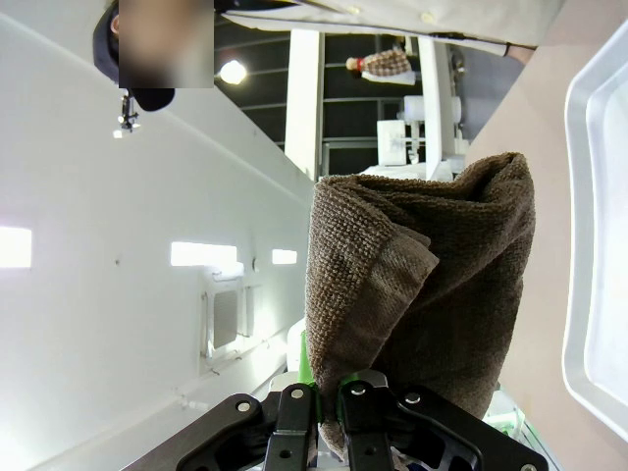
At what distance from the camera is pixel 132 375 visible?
1959 mm

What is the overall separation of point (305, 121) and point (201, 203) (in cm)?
295.7

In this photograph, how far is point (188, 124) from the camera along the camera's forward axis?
2.623 meters

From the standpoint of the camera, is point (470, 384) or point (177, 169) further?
point (177, 169)

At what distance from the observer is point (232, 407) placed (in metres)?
0.096

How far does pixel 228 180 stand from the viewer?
129.09 inches

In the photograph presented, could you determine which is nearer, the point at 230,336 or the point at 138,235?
the point at 138,235

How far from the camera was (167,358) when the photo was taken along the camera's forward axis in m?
2.336

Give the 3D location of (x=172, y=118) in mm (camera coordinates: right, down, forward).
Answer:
(-1049, -923, 2405)

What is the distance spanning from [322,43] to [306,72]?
674mm

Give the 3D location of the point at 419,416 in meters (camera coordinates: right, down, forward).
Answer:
(0.030, 0.049, 0.090)

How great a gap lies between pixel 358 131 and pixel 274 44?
202.4 cm

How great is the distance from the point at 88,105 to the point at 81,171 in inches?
15.10

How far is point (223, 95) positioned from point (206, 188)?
0.958m

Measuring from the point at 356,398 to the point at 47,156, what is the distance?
6.317ft

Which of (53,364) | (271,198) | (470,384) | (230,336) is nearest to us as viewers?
(470,384)

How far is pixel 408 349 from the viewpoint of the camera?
0.126 m

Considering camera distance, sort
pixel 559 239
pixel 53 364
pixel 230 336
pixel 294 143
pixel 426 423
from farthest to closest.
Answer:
pixel 294 143 > pixel 230 336 > pixel 53 364 > pixel 559 239 > pixel 426 423

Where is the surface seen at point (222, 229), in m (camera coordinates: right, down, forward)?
(-0.828, -0.125, 3.166)

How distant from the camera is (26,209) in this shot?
128.7 centimetres

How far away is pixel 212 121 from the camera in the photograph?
9.672 feet

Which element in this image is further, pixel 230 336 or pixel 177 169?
pixel 230 336

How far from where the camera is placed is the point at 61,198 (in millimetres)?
1503
